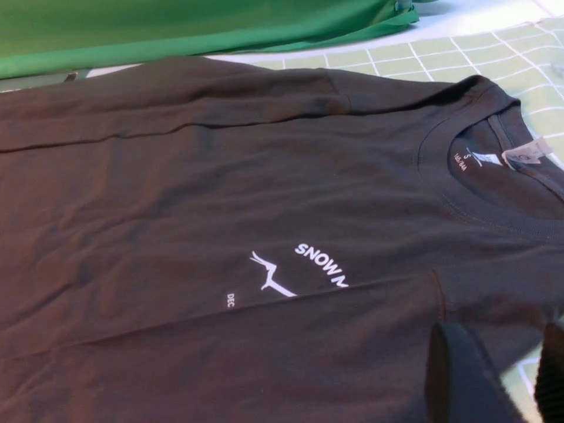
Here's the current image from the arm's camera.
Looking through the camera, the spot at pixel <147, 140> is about 19.7 in away.
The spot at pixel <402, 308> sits 11.7 in from the camera.
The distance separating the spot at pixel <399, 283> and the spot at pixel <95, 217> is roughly 9.3 in.
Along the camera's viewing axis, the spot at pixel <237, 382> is 10.9 in out.
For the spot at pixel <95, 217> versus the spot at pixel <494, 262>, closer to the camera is the spot at pixel <494, 262>.
